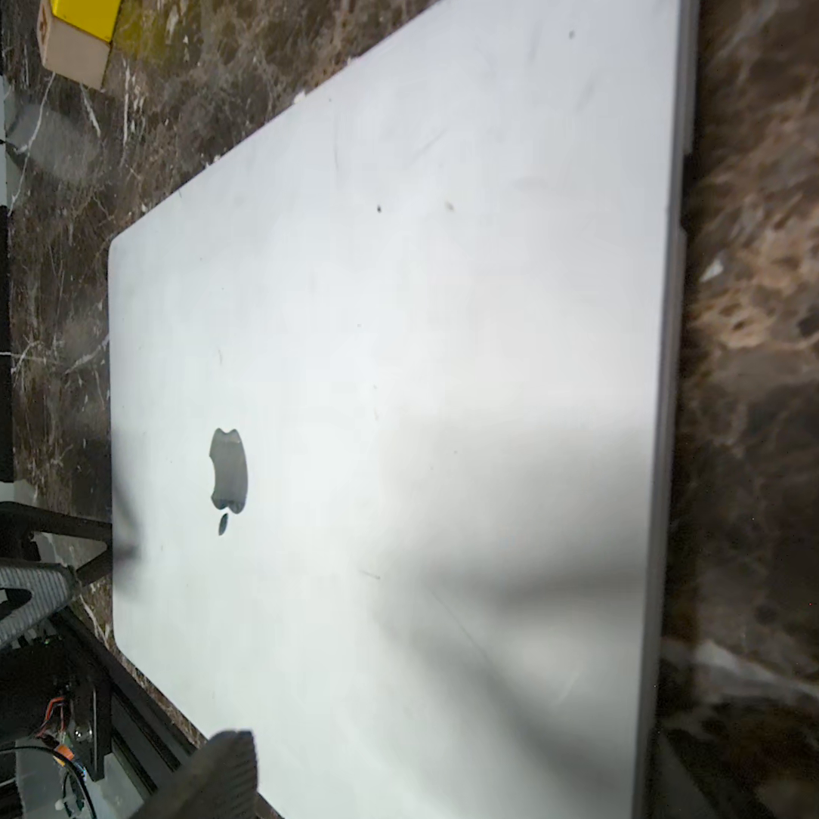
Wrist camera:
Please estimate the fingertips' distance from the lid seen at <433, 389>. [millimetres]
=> Approximately 71 millimetres.
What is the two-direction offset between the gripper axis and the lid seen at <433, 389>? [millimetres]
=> Left: 4 millimetres / up: 48 millimetres.
